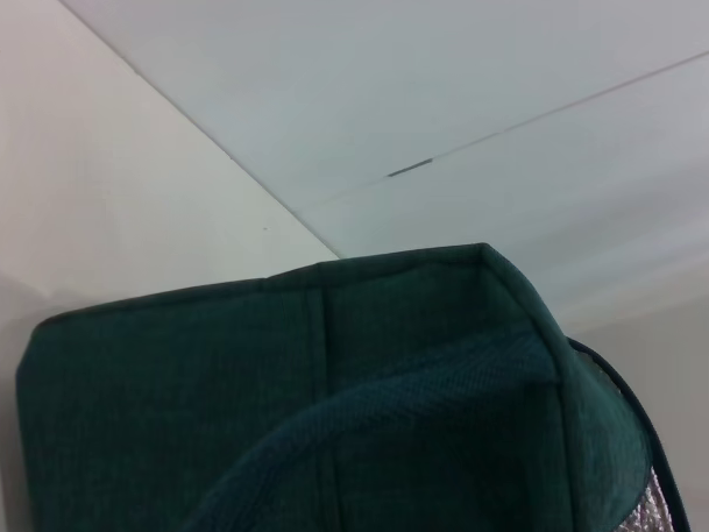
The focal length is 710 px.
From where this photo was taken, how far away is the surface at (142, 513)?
22cm.

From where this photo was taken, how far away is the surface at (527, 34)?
50cm.

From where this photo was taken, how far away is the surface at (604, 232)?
93cm.

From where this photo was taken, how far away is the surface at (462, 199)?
74cm.

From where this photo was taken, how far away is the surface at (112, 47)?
42cm.

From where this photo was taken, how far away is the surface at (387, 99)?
53cm.

